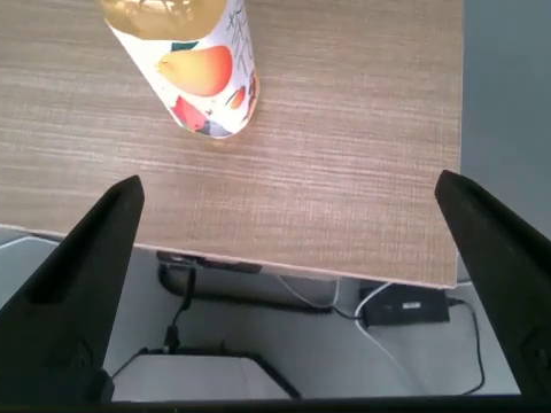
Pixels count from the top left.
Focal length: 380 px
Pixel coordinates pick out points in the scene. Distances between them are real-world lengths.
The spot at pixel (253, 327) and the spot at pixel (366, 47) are 79.6 cm apart.
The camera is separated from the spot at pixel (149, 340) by 95.4 cm.
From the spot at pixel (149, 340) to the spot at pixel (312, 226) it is 83.3 cm.
